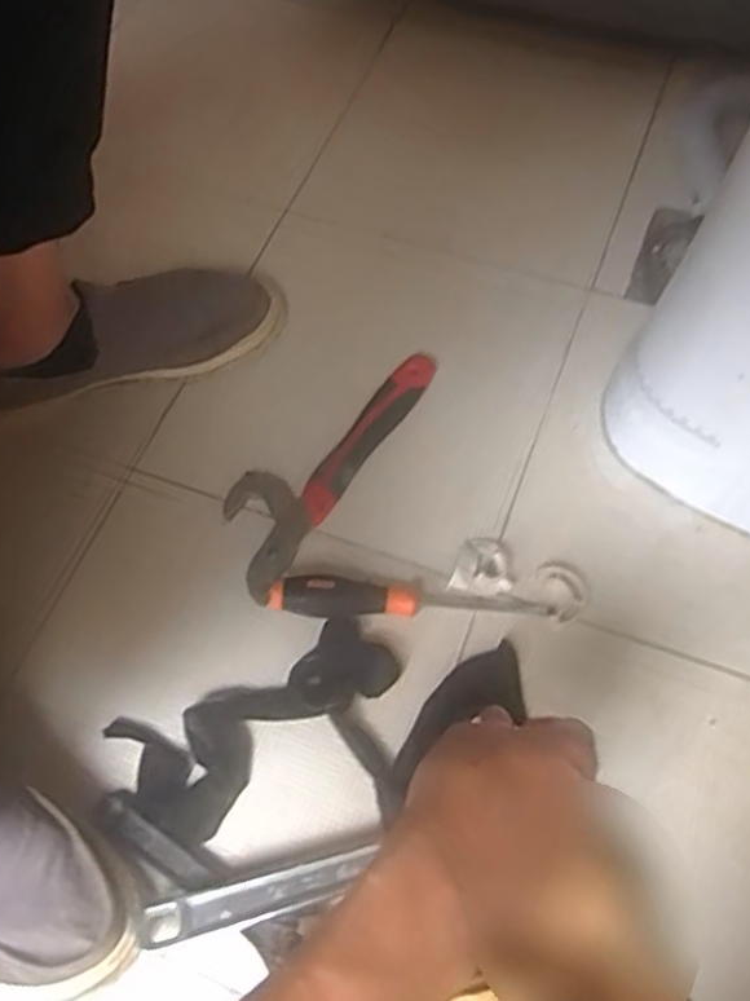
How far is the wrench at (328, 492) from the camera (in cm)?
65.2
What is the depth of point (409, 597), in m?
0.576
